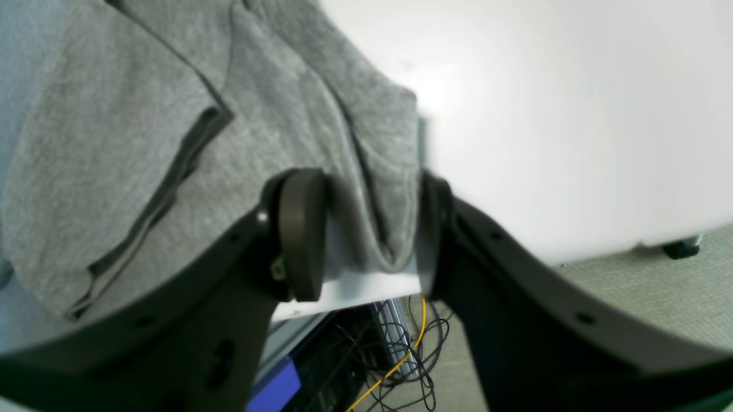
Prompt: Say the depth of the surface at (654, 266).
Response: ~64 centimetres.

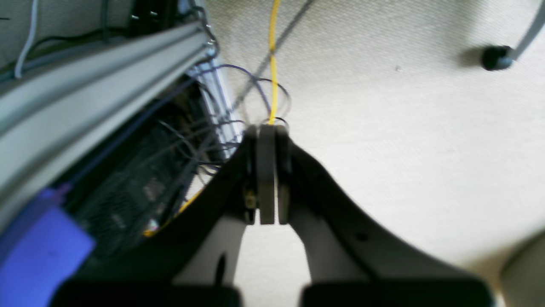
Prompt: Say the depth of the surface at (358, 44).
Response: ~48 centimetres.

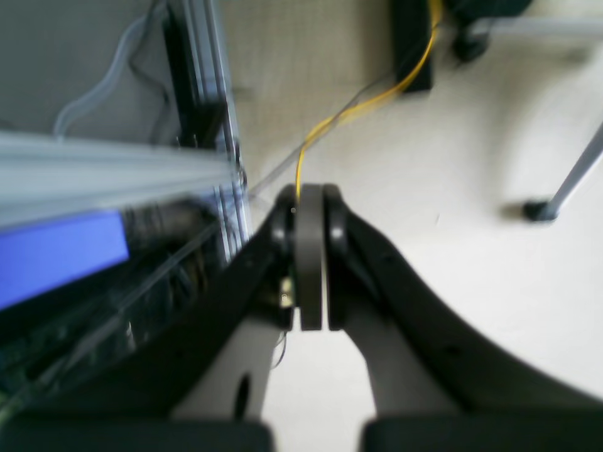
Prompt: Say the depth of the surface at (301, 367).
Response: ~67 centimetres.

